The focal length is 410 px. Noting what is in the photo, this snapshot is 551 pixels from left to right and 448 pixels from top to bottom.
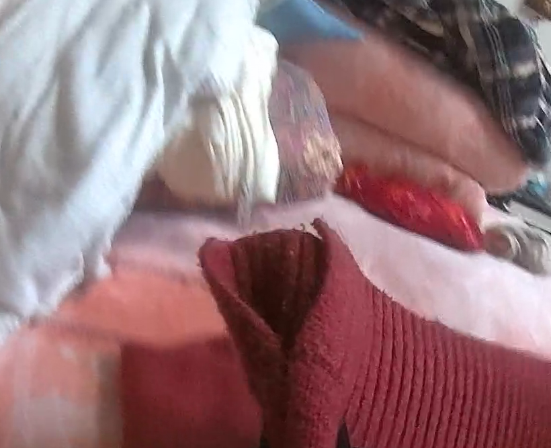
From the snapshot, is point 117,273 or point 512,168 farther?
point 512,168

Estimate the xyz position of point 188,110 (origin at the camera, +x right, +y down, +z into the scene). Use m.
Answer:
(-0.082, -0.110, 0.378)

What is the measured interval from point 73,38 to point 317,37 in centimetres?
37.3

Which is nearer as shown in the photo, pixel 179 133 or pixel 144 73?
pixel 144 73

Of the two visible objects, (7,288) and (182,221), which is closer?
(7,288)

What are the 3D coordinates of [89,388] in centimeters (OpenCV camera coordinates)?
(-13.5, 10.9, 25.4)

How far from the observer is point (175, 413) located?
9.17 inches

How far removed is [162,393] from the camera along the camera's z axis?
24.5 cm

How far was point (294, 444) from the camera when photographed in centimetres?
8.7

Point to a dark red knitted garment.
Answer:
[504, 402]

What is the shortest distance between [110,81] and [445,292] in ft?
1.571

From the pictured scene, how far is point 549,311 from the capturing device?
0.569 metres

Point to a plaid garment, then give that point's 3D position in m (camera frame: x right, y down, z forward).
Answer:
(463, 33), at (0.351, -0.394, 0.691)

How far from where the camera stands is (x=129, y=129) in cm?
31.3

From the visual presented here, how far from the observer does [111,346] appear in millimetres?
297

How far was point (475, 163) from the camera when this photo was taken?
2.650 ft

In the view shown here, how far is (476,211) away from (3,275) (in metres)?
0.853

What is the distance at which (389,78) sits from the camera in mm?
752

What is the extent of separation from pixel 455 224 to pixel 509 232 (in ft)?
0.576
